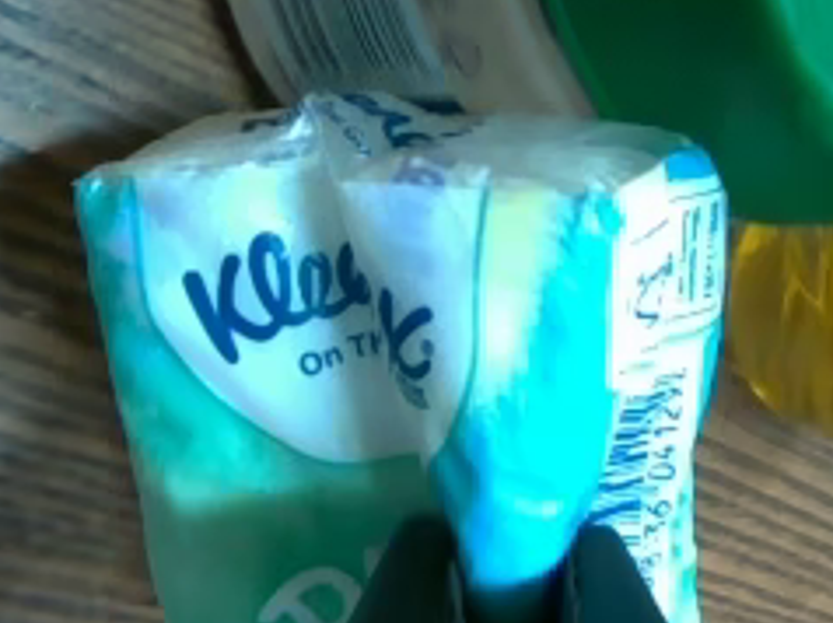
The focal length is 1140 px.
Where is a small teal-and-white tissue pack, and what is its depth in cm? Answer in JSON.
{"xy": [411, 288], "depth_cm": 8.2}
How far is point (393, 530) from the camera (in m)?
0.091
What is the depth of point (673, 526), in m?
0.094
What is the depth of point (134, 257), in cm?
9.1
